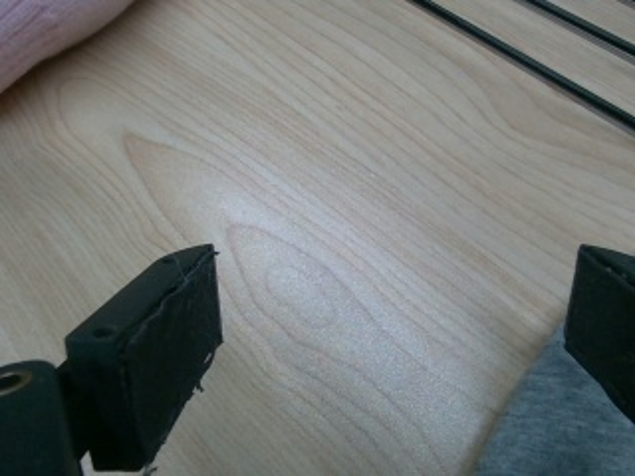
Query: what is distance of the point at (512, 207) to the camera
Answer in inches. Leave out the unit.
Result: 5.2
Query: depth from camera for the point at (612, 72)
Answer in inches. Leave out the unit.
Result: 6.1
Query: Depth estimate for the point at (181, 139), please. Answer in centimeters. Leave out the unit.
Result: 15.8
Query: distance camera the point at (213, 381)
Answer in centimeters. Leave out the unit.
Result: 11.9
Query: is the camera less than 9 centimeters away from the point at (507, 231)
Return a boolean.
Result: false
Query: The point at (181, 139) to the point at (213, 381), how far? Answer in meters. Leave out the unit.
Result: 0.086
